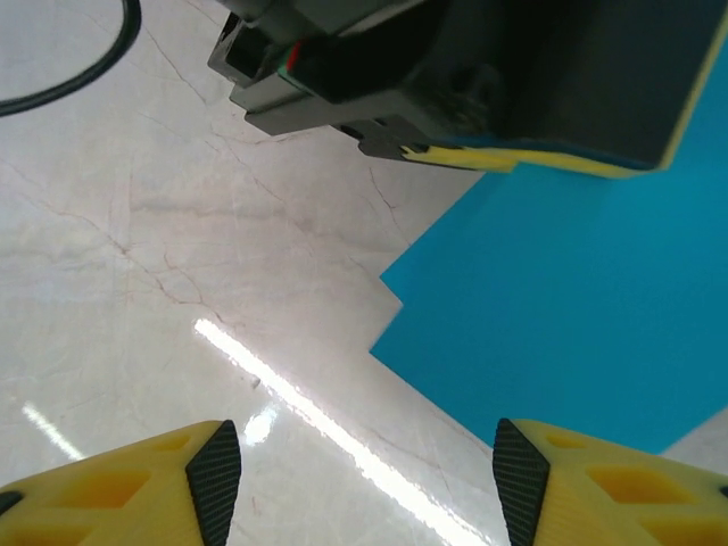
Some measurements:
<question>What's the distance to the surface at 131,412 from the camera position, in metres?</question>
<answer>About 0.178 metres</answer>
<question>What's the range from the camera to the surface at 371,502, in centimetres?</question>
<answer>About 15.5 centimetres</answer>
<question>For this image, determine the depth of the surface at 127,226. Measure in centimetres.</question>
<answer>About 17.9 centimetres</answer>
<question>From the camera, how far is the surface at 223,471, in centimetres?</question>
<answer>About 8.6 centimetres</answer>
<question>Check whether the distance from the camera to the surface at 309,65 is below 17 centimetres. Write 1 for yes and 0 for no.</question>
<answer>1</answer>
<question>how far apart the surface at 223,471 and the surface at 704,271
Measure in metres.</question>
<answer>About 0.142 metres</answer>
